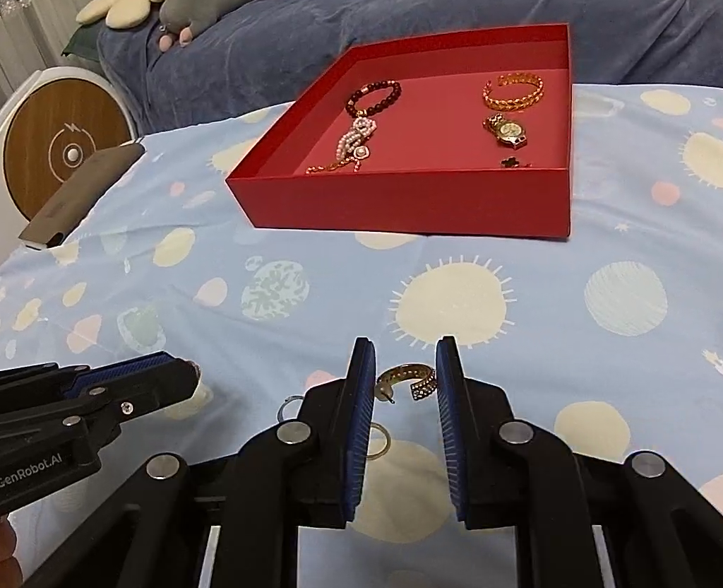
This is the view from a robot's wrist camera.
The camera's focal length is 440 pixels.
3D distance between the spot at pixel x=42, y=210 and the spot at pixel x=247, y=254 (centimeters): 47.7
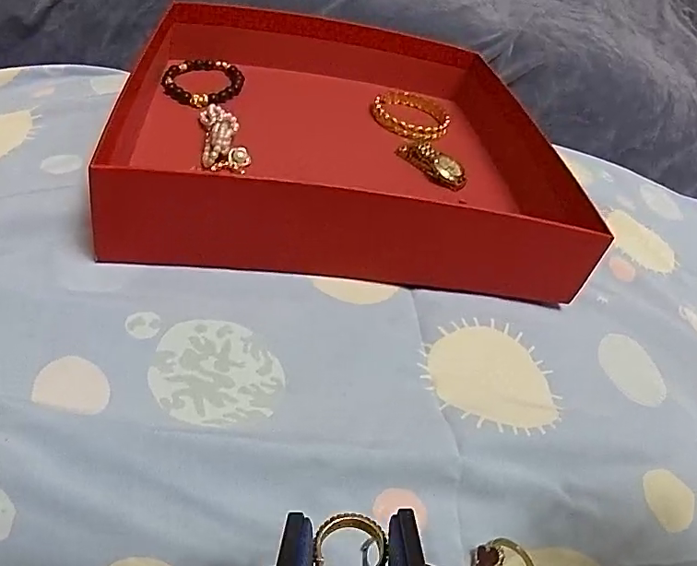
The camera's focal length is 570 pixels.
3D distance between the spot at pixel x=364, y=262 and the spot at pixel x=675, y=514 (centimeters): 18.5
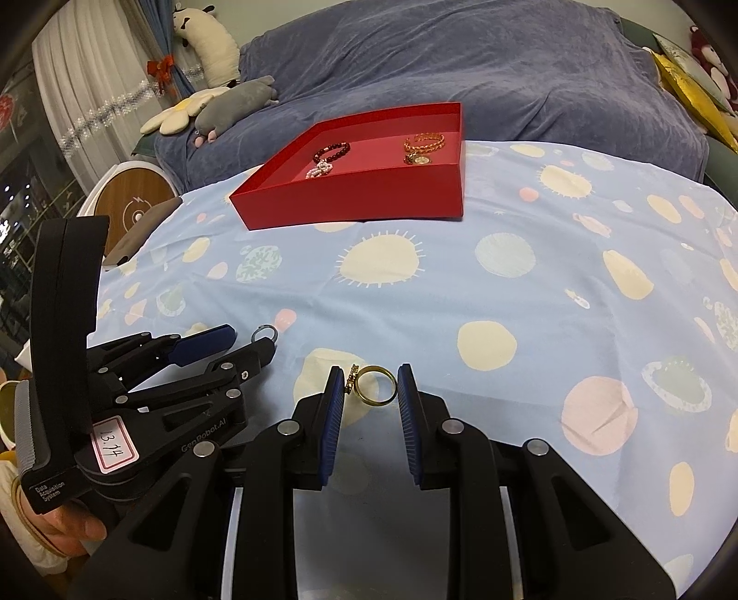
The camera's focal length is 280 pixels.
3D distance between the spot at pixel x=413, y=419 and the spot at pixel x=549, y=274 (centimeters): 14.9
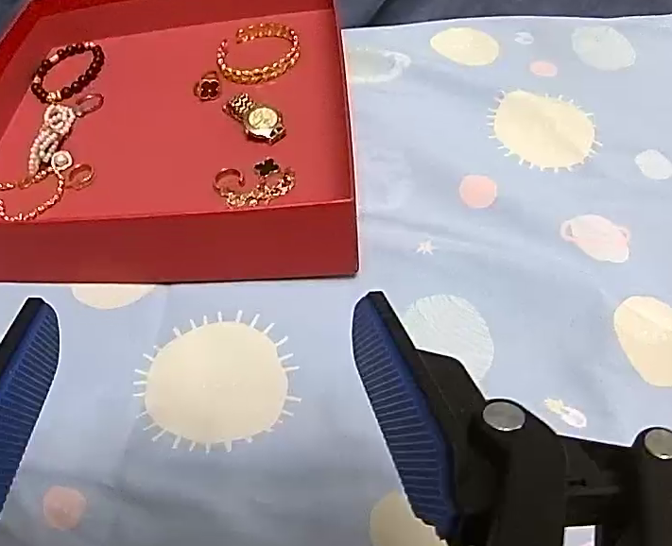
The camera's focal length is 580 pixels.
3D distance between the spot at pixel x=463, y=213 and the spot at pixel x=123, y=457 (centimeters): 19.2
